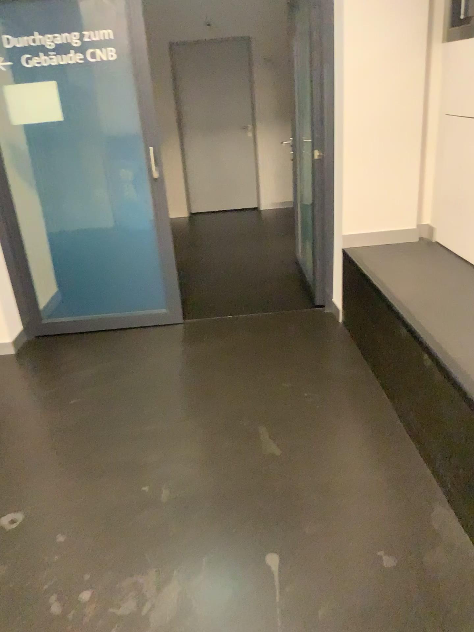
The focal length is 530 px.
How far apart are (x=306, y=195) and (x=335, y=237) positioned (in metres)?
0.52

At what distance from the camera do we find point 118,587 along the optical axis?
1.65 metres

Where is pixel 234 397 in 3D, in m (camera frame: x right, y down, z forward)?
(-0.01, 0.44, 2.62)

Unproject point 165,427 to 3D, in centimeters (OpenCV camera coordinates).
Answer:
(-33, 54, 243)

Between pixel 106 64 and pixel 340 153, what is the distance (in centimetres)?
139

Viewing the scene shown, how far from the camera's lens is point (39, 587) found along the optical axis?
168cm

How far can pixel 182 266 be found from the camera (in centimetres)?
478

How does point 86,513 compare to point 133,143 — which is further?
point 133,143

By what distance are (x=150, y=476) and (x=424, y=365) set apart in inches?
45.5

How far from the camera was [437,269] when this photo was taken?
2660mm

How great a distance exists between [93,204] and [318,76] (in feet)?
5.00

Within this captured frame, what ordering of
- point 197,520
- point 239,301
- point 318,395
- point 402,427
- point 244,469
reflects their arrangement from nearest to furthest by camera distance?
point 197,520 < point 244,469 < point 402,427 < point 318,395 < point 239,301

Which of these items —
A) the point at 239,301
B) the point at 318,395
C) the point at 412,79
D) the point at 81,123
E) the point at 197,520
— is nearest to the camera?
the point at 197,520

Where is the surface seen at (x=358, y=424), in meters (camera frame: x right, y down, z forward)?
(0.54, 0.51, 2.32)

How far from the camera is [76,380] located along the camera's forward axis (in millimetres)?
2881

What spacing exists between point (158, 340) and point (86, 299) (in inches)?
36.2

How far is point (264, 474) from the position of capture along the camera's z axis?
208 centimetres

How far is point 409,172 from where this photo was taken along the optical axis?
3008mm

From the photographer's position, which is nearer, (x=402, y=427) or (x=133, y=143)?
(x=402, y=427)

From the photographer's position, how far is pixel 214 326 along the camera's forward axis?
11.2 feet

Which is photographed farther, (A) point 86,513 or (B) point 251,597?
(A) point 86,513

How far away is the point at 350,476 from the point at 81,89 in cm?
247

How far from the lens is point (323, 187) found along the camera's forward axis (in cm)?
327
